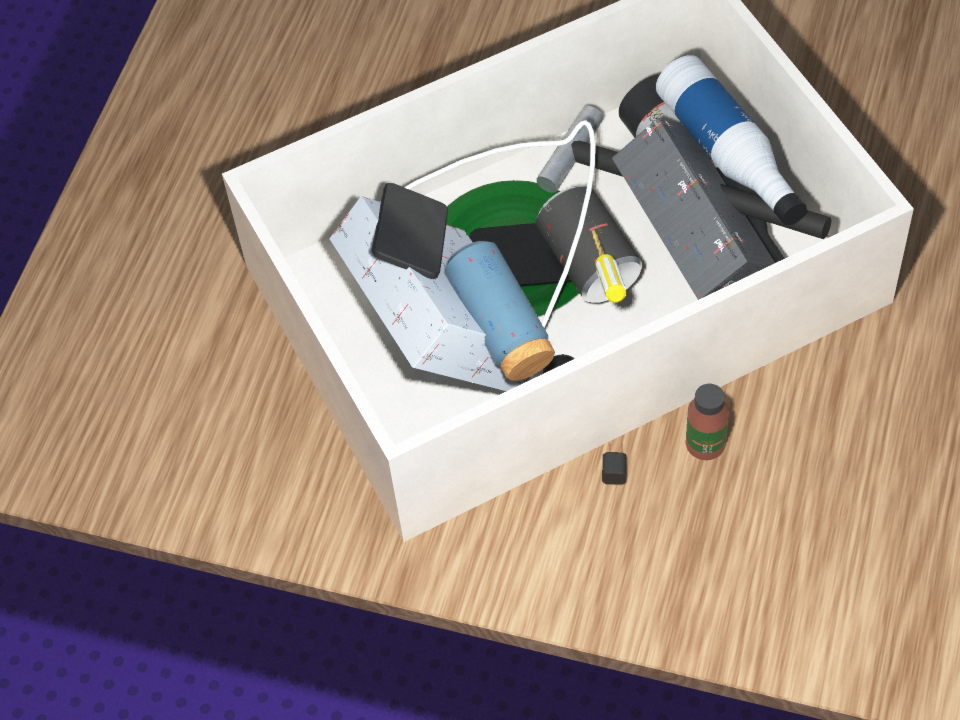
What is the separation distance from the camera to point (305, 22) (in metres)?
2.399

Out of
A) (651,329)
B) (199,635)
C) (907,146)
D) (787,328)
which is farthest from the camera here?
(199,635)

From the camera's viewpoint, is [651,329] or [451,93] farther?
[451,93]

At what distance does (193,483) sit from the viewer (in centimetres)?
205.4

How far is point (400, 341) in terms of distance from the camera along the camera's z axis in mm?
1941

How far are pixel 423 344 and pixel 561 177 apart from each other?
1.138ft

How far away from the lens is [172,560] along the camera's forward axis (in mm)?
2027

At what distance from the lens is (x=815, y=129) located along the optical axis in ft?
6.859

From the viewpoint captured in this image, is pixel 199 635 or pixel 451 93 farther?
pixel 199 635

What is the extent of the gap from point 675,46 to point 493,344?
522mm

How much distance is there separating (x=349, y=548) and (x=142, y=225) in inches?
19.46

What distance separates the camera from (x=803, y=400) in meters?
2.069

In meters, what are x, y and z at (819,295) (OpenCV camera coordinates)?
(0.355, -0.067, 2.033)

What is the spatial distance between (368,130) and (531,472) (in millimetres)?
412

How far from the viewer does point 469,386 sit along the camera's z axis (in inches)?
82.57

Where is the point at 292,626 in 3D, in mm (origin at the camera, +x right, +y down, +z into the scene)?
(-260, 369, 2693)

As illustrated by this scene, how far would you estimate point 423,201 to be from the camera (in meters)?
2.064
